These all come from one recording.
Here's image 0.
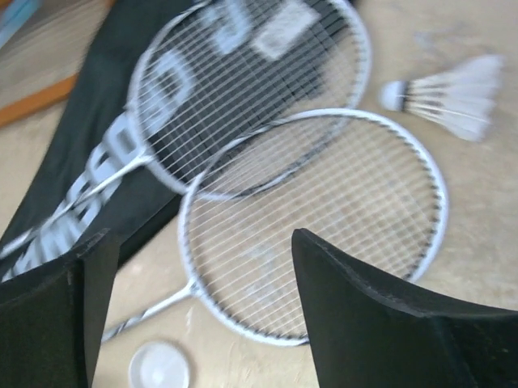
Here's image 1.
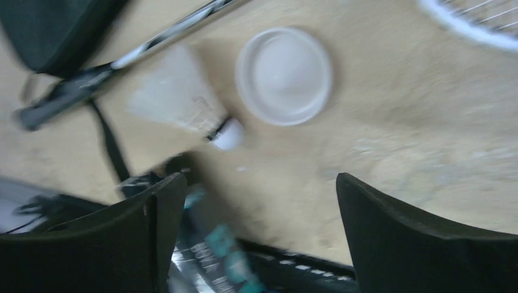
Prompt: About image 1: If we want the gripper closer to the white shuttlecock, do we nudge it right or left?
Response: Left

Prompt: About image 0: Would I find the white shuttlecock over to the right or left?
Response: Right

